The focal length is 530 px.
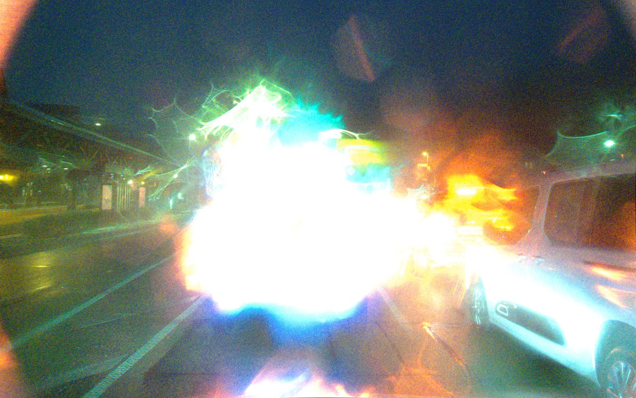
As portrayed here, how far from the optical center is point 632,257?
3.39 meters

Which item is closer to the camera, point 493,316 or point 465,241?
point 493,316

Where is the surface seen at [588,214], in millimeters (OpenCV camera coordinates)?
(2033, 138, 4094)

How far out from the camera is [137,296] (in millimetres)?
8221

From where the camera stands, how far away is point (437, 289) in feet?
31.3

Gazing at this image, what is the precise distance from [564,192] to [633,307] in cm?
144

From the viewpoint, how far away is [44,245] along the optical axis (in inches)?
607

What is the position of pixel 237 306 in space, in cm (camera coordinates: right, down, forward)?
(-88, 109, 552)

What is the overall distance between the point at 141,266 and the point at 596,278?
9.85m

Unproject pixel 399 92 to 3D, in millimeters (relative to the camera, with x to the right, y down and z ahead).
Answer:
(6979, -9010, 48870)

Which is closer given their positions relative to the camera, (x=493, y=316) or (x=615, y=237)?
(x=615, y=237)

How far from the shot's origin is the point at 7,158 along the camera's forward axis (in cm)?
1650

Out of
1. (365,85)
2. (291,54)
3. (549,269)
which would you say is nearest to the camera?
(549,269)

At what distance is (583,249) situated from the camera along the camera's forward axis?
13.0 ft

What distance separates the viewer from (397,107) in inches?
1936

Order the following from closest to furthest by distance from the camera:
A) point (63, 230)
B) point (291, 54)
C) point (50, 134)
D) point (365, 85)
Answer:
point (291, 54) → point (63, 230) → point (50, 134) → point (365, 85)

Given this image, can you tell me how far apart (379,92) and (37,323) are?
4496cm

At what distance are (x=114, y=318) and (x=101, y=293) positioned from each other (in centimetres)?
185

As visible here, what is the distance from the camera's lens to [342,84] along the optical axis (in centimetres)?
4900

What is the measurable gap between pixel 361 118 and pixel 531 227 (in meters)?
45.5

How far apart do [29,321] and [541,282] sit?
585 cm

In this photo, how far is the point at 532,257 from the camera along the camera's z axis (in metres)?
4.81

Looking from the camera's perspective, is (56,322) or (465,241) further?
(465,241)
